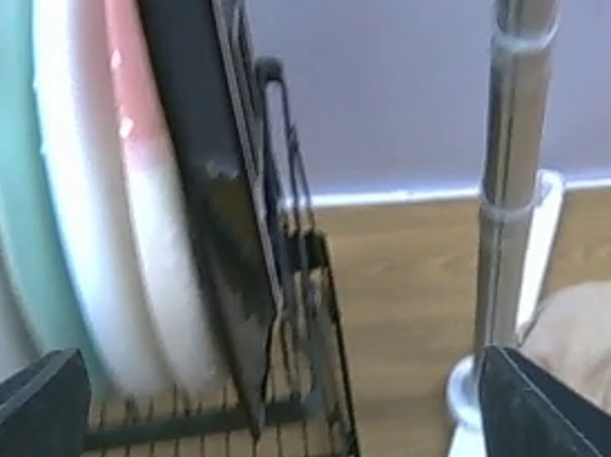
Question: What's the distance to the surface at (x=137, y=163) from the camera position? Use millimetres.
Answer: 276

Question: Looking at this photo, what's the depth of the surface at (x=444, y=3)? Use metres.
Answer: 0.564

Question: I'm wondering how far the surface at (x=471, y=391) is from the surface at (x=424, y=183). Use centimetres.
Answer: 20.2

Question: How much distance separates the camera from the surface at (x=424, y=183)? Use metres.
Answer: 0.714

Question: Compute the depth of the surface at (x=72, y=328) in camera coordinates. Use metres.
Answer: 0.313

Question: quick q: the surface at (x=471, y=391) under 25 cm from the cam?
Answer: no

